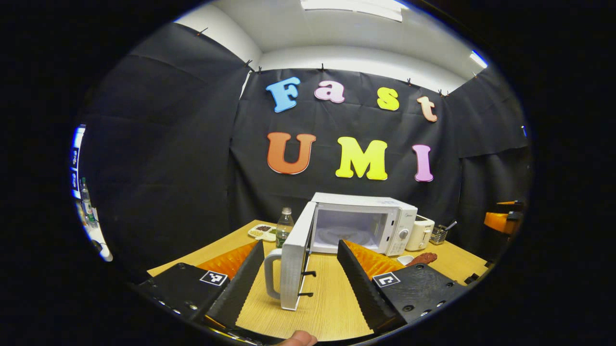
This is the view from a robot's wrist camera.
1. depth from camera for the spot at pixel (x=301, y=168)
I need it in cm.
93 centimetres
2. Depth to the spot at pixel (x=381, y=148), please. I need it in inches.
36 inches
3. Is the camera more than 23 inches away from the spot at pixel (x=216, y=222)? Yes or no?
Yes
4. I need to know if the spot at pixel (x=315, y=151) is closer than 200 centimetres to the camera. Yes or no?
Yes
